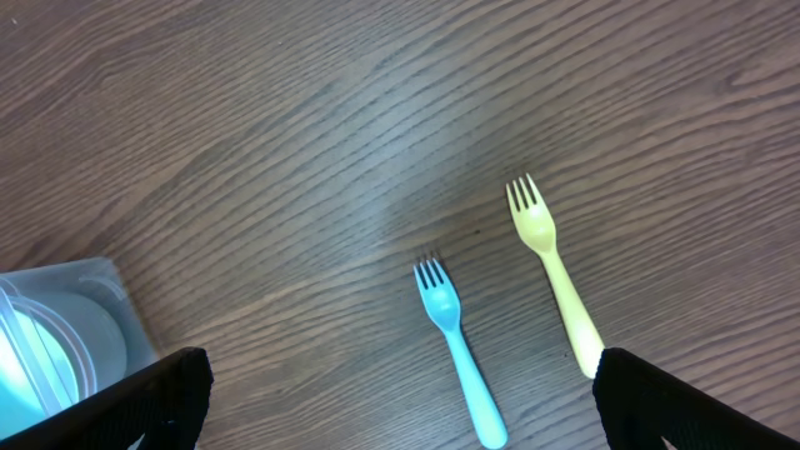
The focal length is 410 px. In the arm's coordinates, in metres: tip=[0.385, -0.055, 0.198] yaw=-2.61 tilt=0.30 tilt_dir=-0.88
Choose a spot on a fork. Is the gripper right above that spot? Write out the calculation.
Fork: pixel (438, 291)
Spot straight below the gripper: (412, 234)
Error right in the picture ≈ 0.019 m
Error up in the picture ≈ -0.040 m
Picture right, in the arm's axes = (cos(yaw), sin(yaw)) = (cos(-2.61), sin(-2.61)) = (-0.862, -0.507)
Picture up, in the arm's axes = (-sin(yaw), cos(yaw)) = (0.507, -0.862)
Move = error right × picture right + error up × picture up = 0.019 × (-0.862, -0.507) + (-0.040) × (0.507, -0.862) = (-0.037, 0.025) m
New position = tip + move = (0.385, -0.055) + (-0.037, 0.025) = (0.348, -0.030) m
Distance to move = √((-0.037)² + 0.025²) = 0.045 m
Lined up (within 0.02 m)? 0.045 ≥ 0.02, so no
